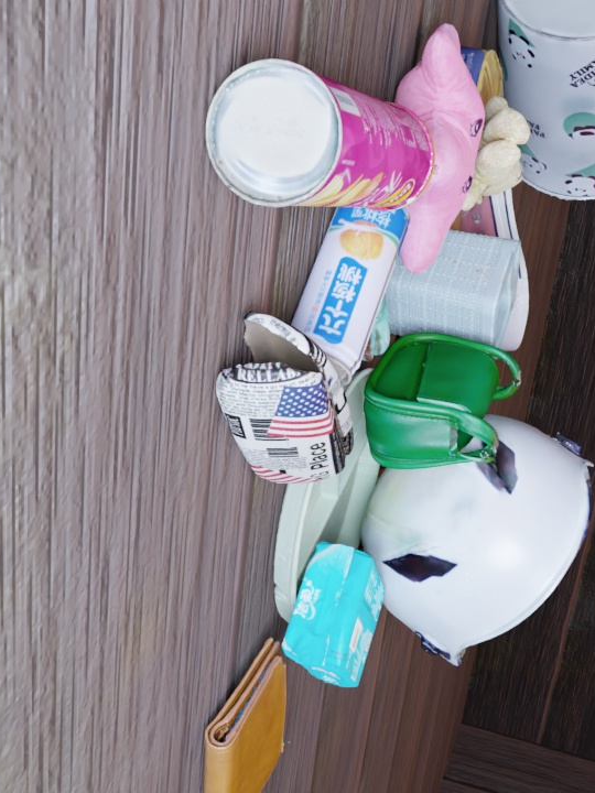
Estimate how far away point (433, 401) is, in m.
0.813
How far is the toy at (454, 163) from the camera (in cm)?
80.4
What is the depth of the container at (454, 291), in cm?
93.4
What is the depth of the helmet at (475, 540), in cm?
90.6
